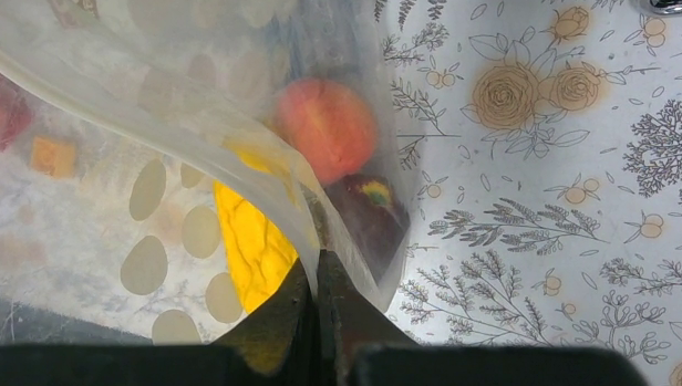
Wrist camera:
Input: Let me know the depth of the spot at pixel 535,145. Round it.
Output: Looks like 31 cm.
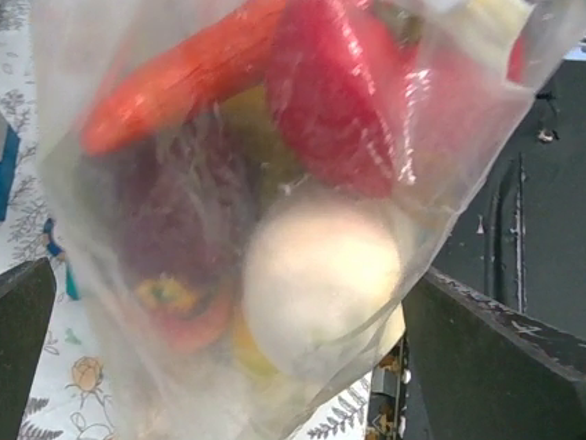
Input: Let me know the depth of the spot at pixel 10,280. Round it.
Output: Looks like 12 cm.
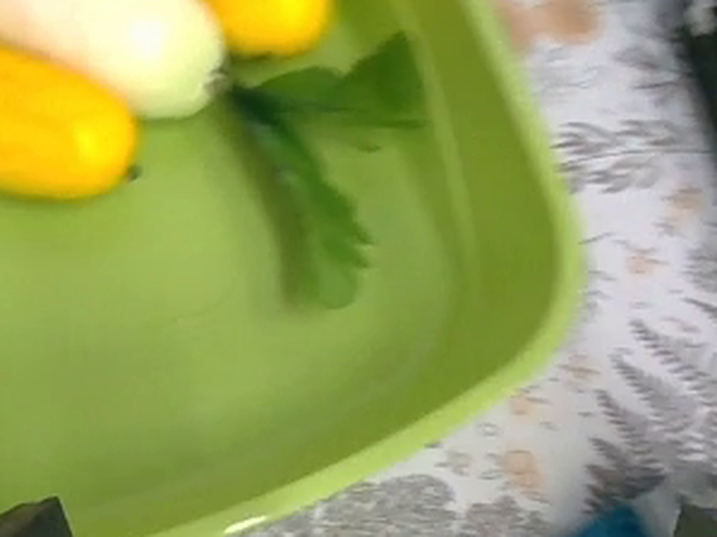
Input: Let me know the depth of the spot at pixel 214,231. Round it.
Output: Looks like 42 cm.
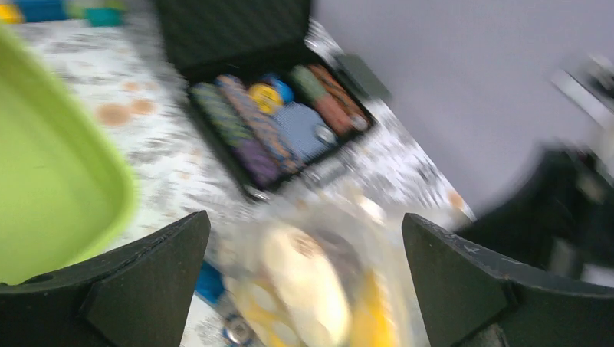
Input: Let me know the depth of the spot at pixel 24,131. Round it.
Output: Looks like 39 cm.
